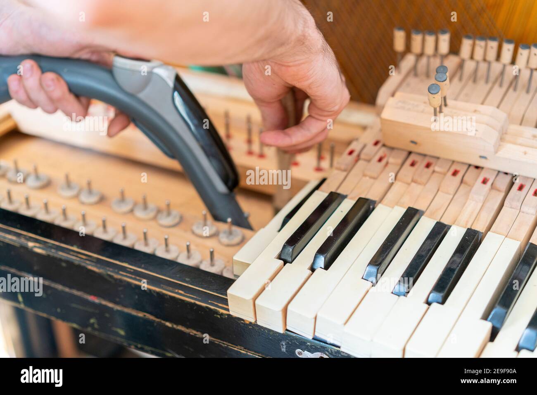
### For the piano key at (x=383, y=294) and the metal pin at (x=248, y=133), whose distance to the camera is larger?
the metal pin

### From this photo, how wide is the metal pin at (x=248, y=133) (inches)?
0.2 inches

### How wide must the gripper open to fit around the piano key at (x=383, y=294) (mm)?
20 millimetres

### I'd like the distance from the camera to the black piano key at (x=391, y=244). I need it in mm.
718 millimetres

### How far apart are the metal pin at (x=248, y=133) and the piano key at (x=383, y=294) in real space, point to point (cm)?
34.7 centimetres

